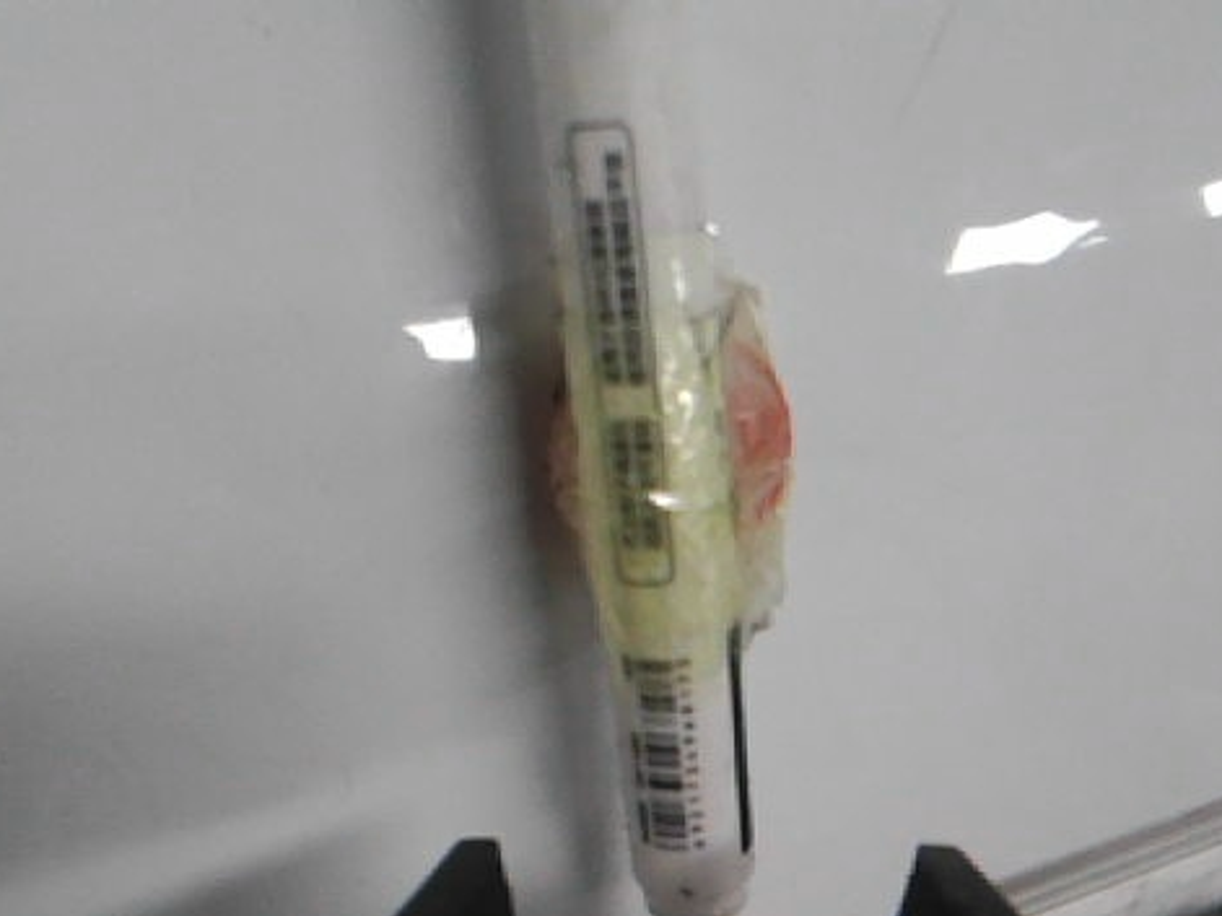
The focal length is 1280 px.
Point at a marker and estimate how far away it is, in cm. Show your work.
Location: (647, 286)
Edges: (582, 530), (737, 516)
Span in the image = sqrt((737 - 582)^2 + (530 - 516)^2) = 156 px
Actual span ≈ 1.7 cm
Distance from the camera = focal length * actual span / span in the image = 1280 * 1.7 / 156 = 13.9 cm
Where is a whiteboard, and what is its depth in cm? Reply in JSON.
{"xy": [1171, 507], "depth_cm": 20.0}
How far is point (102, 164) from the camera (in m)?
0.122
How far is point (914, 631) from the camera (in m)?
0.186
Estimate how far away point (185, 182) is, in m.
0.125
